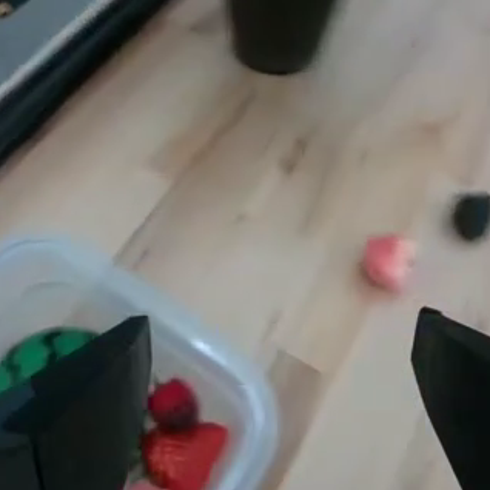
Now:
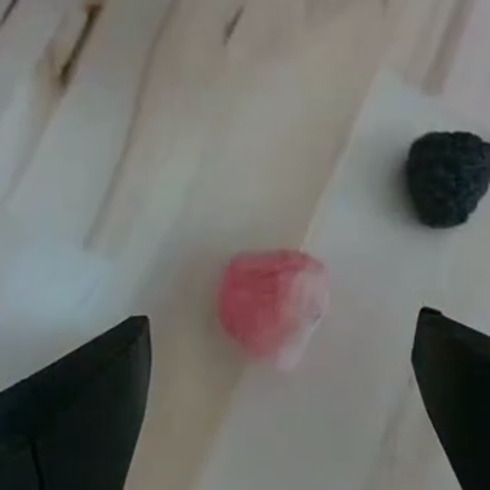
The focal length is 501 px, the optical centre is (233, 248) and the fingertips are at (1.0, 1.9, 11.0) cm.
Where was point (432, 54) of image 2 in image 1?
[466, 167]
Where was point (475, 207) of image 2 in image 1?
out of view
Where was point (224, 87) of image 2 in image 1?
[361, 179]
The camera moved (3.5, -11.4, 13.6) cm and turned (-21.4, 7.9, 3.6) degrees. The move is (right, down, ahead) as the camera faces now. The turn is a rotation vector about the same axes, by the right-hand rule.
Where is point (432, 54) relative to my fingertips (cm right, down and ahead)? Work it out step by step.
In image 1: (466, 167)
Lens distortion: small
Corrected for the turn = (466, 167) rotated by (21.4, -7.9, -3.6) degrees = (401, -52)
Shift in y = -52 - 54 = -106 px
Pixels from centre = -52 - 248 = -300 px
Depth = (focal length * move down - pixels from centre * move ahead) / shift = (501 * (-11.4) - (-300) * 13.6) / (-106) = (-5711.4 - (-4080)) / (-106) = -1631.4 / (-106) = 15.4 cm
Right of the camera = (x - centre x) * depth / focal length = (432 - 233) * 15.4 / 501 = 6.1 cm
Down from the camera = (y - centre y) * depth / focal length = (54 - 248) * 15.4 / 501 = -6.0 cm
From the fingertips = (right, down, depth) - fingertips = (6.1, -6.0, 15.4) - (1.0, 1.9, 11.0) = (5.1, -7.9, 4.4) cm
If I closed now, would that point be between the fingertips? no
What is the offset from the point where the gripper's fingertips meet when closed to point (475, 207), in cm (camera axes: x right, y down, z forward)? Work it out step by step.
In image 1: out of view, so can't triangulate
Depth by eye ≈ 14.0 cm
Right of the camera = (x - centre x) * depth / focal length = (475 - 233) * 14.0 / 501 = 6.8 cm
Down from the camera = (y - centre y) * depth / focal length = (207 - 248) * 14.0 / 501 = -1.1 cm
From the fingertips = (right, down, depth) - fingertips = (6.8, -1.1, 14.0) - (1.0, 1.9, 11.0) = (5.8, -3.0, 3.0) cm
If I closed now, would that point be between the fingertips? no
